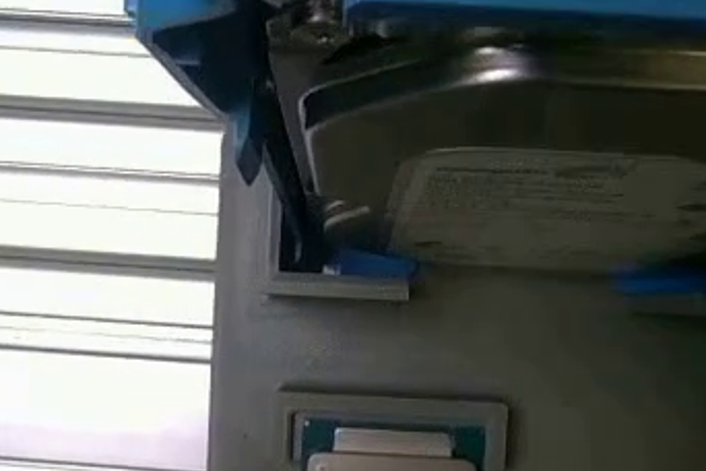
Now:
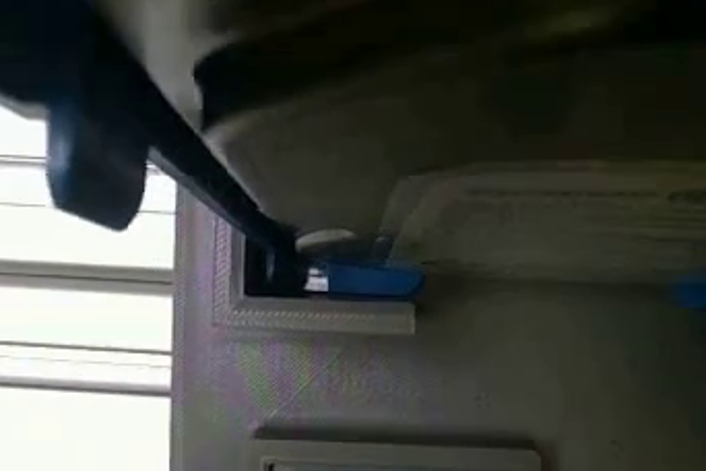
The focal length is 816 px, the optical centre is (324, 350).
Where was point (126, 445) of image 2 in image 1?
[171, 402]
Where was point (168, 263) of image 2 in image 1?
[210, 254]
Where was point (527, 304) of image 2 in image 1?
[498, 288]
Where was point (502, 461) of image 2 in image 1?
[477, 410]
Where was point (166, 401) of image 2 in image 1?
[205, 366]
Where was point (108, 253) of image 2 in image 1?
[160, 246]
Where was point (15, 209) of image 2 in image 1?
[85, 209]
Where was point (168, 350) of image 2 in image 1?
[209, 324]
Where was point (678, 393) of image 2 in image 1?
[619, 360]
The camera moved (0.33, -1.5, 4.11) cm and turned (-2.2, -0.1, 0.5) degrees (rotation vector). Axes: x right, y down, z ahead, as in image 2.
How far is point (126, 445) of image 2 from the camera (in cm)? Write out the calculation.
Match in image 1: (171, 402)
Lens distortion: small
With the camera's turn undone = (171, 402) rotated by (2.2, 0.1, -0.5) degrees = (173, 372)
Disparity in y = 372 - 445 = -73 px
Pixels from centre = 372 - 350 = 22 px
Depth = (focal length * move down - pixels from centre * move ahead) / disparity = (816 * (-1.5) - 22 * 4.11) / (-73) = (-1224 - 90.42) / (-73) = -1314.42 / (-73) = 18.0 cm
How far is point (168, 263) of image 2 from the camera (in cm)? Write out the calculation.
Match in image 1: (210, 254)
Lens distortion: small
With the camera's turn undone = (210, 254) rotated by (2.2, 0.1, -0.5) degrees = (210, 223)
Disparity in x = 210 - 168 = 42 px
Pixels from centre = 210 - 324 = -114 px
Depth = (focal length * move right - pixels from centre * move ahead) / disparity = (816 * 0.33 - (-114) * 4.11) / 42 = (269.28 - (-468.54)) / 42 = 737.82 / 42 = 17.6 cm
